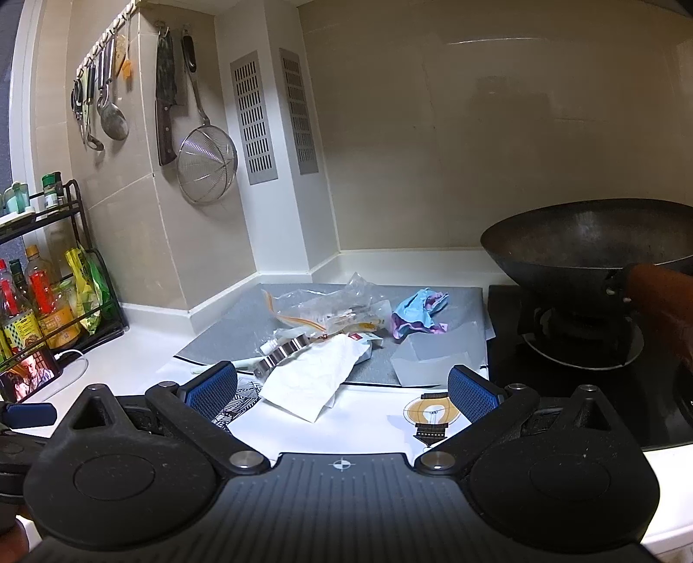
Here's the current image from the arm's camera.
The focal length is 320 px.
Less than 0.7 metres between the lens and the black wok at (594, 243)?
yes
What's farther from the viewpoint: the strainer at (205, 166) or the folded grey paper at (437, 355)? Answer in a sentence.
Of the strainer at (205, 166) and the folded grey paper at (437, 355), the one with the larger depth is the strainer.
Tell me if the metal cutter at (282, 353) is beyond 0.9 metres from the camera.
no
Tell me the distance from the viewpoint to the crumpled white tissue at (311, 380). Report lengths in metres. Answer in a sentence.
Seen from the camera, the crumpled white tissue at (311, 380) lies at a depth of 0.377 metres.
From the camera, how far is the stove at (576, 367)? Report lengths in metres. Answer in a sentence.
Along the camera's viewing axis, the stove at (576, 367) is 0.319 metres out.
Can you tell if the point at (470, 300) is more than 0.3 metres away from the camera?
yes
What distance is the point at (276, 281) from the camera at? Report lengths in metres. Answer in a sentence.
The distance between the lens and the point at (276, 281) is 0.738 metres.
